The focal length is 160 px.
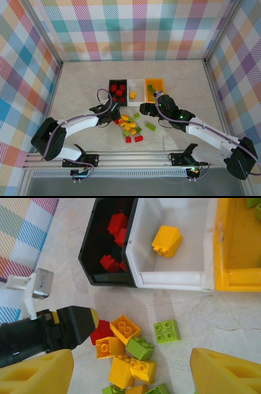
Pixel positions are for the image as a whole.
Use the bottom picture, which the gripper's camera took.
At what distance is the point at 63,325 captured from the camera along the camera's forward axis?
0.742 feet

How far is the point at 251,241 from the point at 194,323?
0.136m

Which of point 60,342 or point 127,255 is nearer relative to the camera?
point 60,342

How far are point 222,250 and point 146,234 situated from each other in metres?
0.134

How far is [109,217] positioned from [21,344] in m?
0.305

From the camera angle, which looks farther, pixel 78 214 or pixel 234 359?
pixel 78 214

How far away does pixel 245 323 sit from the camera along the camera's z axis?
7.93 inches

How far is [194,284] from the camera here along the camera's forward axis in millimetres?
216

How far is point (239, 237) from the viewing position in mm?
227

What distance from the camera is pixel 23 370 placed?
7.0cm

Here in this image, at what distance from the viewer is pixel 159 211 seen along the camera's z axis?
0.302m

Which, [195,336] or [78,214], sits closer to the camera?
[195,336]

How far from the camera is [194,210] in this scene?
0.283m

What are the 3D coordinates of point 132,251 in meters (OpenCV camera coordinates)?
(0.006, -0.069, 0.243)

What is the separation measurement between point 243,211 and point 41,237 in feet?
2.368

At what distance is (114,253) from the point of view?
371mm

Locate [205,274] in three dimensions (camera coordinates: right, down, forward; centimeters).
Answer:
(9.6, -2.8, 19.9)
